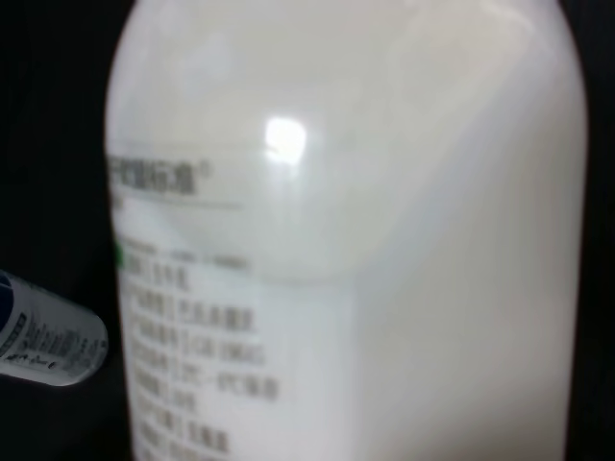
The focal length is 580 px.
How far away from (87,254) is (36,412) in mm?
107

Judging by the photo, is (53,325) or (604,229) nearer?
(53,325)

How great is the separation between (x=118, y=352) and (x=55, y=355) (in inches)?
2.52

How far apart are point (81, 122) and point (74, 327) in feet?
0.61

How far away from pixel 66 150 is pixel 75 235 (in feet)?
0.23

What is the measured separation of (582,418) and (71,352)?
0.28 metres

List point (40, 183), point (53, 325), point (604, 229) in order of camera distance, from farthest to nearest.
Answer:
point (40, 183), point (604, 229), point (53, 325)

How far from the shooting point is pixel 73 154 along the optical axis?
0.44 metres

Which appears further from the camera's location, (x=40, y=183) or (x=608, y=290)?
(x=40, y=183)

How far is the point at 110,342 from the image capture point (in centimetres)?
38.1

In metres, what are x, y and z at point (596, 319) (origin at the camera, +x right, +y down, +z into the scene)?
(0.166, 0.053, 0.338)

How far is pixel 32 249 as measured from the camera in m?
0.42

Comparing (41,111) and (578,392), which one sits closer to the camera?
(578,392)

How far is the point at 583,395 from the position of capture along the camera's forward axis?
32.6 cm

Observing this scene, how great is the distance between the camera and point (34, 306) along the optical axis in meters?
0.29

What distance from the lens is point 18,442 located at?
372mm

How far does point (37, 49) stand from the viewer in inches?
19.15

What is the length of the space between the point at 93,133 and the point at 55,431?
8.39 inches

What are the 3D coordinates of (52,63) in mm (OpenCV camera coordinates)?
(-206, -132, 478)

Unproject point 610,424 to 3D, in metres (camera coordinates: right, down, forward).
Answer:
(0.164, 0.107, 0.319)

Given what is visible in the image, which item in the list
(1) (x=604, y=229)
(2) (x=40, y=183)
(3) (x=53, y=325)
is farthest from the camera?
(2) (x=40, y=183)

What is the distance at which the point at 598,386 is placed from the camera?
12.87 inches

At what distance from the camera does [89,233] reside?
0.42 m
